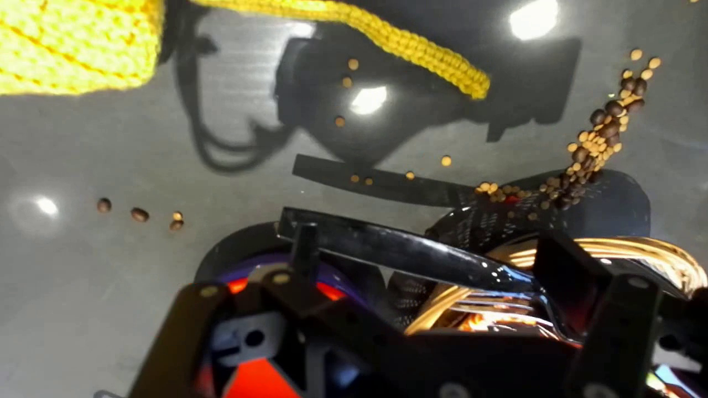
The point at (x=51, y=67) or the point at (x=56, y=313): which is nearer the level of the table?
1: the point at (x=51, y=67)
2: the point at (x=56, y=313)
2
